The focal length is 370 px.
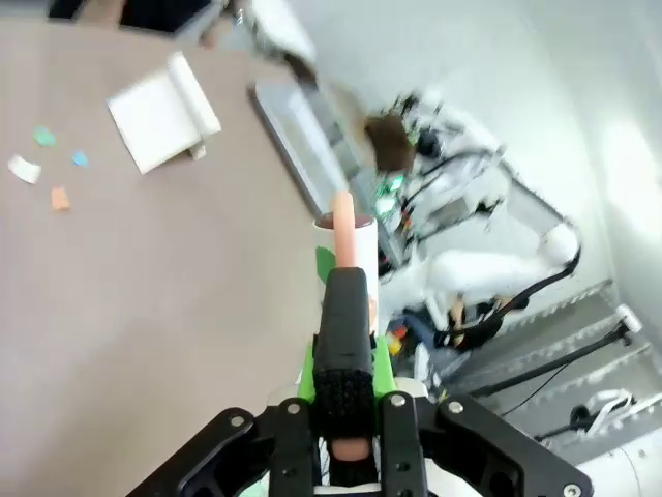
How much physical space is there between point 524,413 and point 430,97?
9.289 feet

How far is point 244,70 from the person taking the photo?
79.2 centimetres

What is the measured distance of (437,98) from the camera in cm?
222.2

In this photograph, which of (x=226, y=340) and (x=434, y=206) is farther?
(x=434, y=206)

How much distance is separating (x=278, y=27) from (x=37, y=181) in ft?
4.49

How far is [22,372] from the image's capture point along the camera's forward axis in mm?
201

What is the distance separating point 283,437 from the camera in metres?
0.10

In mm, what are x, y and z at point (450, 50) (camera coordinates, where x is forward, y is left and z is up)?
(3480, -1223, 2373)

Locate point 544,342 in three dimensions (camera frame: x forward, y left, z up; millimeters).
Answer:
(3700, -2310, -829)

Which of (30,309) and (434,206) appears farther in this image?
(434,206)

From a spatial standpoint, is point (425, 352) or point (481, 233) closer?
point (425, 352)

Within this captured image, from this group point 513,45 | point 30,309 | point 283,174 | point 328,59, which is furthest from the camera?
point 328,59

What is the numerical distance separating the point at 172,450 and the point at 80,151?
1.046ft

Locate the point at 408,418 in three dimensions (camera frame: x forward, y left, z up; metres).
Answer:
(0.101, -0.020, -0.044)

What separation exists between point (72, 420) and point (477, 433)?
0.29 m

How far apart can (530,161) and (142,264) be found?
4.21m

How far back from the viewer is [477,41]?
3344 mm

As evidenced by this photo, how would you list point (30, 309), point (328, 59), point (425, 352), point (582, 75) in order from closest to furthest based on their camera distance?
point (30, 309), point (425, 352), point (582, 75), point (328, 59)

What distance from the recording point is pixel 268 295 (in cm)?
56.1

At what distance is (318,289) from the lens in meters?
0.73

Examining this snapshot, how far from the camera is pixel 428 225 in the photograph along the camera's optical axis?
3.13 meters

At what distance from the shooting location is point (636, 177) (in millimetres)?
2383

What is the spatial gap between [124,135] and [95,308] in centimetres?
22.1
